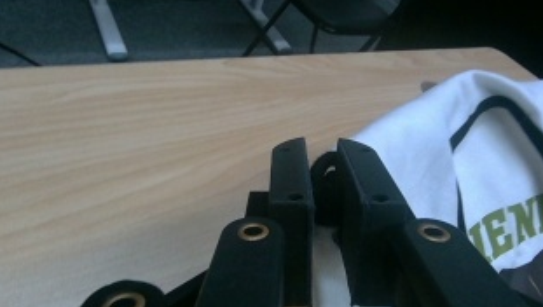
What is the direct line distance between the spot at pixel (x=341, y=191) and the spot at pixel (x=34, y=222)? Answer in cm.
17.1 cm
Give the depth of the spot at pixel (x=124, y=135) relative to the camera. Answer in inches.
9.8 in
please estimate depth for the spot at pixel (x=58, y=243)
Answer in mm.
191 mm
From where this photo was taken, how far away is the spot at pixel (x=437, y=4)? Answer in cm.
115.7 cm
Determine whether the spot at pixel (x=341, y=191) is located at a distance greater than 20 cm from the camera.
no
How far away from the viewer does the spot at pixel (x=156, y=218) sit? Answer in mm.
215 mm
